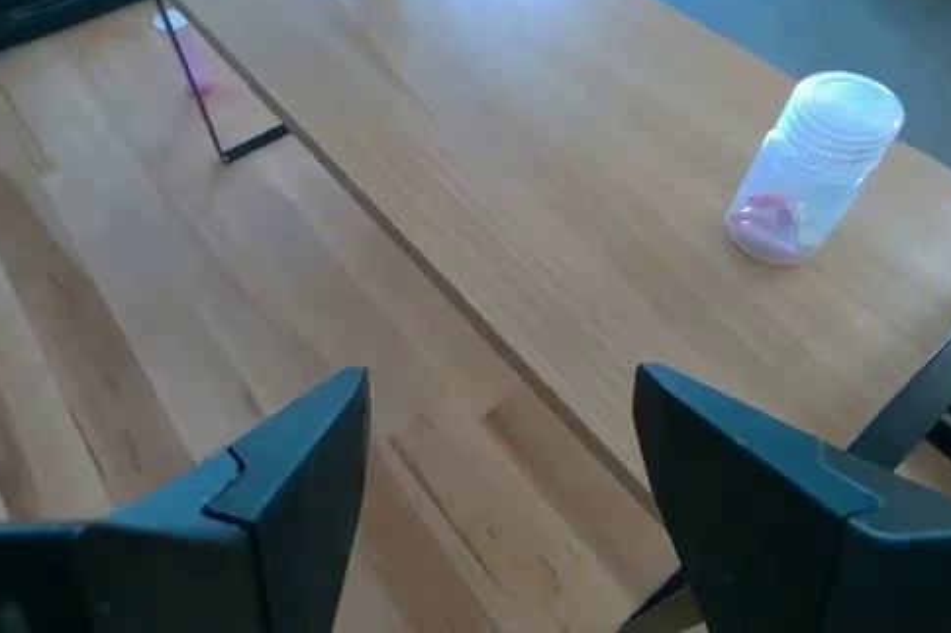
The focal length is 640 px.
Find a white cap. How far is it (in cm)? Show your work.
Position in the image: (842, 120)
Opposite edges: (791, 98), (888, 146)
Apparent size = sqrt((888 - 791)^2 + (146 - 98)^2) = 108 px
Real size: about 3.1 cm
Depth = focal length * real size / apparent size = 640 * 3.1 / 108 = 18.4 cm
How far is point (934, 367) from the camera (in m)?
0.202
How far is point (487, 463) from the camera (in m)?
0.336
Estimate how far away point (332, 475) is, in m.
0.082
